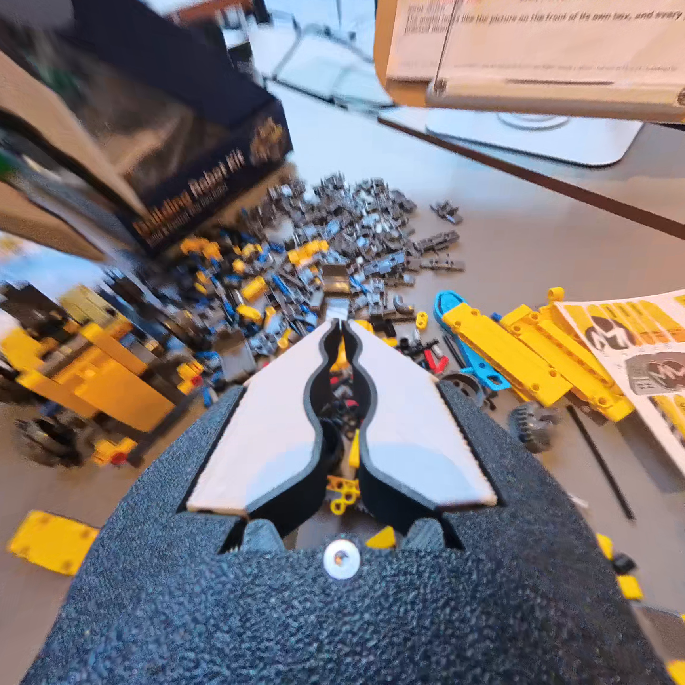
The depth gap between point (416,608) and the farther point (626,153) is 30.3 centimetres.
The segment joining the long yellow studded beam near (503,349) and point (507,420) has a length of 4.6 centimetres.
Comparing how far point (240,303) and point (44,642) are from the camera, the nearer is point (44,642).
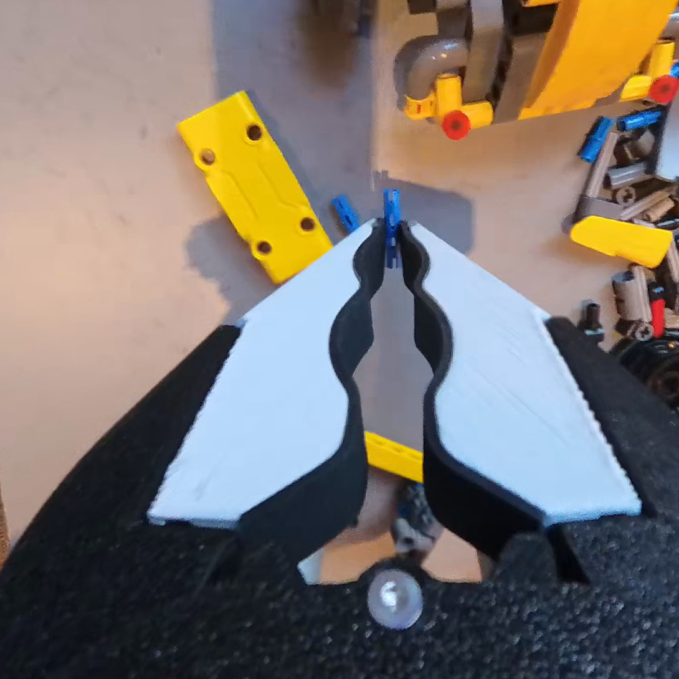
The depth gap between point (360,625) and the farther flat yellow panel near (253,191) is 10.3 centimetres.
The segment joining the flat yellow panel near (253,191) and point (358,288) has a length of 7.0 centimetres.
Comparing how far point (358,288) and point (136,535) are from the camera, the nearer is point (136,535).
